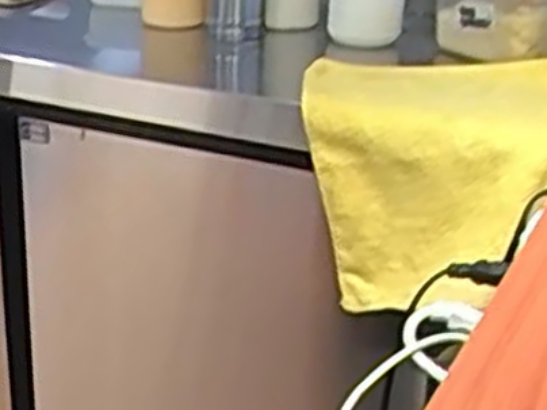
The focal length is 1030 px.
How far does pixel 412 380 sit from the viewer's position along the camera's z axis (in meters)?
0.601

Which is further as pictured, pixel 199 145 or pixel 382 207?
pixel 199 145

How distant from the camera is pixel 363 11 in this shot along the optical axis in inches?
41.16

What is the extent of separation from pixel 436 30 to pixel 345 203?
0.841ft

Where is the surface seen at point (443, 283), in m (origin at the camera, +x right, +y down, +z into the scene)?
(0.096, 0.045, 0.604)

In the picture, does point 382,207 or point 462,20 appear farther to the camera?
point 462,20

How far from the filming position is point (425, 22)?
1063 mm

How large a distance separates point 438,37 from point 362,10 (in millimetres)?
78

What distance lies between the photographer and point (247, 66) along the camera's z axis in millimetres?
1095

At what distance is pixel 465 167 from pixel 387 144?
62 mm

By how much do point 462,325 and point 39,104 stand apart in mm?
570

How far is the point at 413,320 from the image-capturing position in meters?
0.616

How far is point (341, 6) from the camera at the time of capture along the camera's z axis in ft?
3.468

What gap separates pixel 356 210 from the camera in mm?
875

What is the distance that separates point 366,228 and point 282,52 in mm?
298

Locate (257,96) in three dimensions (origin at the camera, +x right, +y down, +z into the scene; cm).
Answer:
(-1.7, -11.4, 109.3)

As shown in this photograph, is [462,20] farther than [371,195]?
Yes

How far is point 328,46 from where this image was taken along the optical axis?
107.7 cm

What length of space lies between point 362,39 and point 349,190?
261 millimetres

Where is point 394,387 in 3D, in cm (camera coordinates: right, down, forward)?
(7.2, 11.0, 62.9)

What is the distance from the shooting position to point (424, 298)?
61.9cm
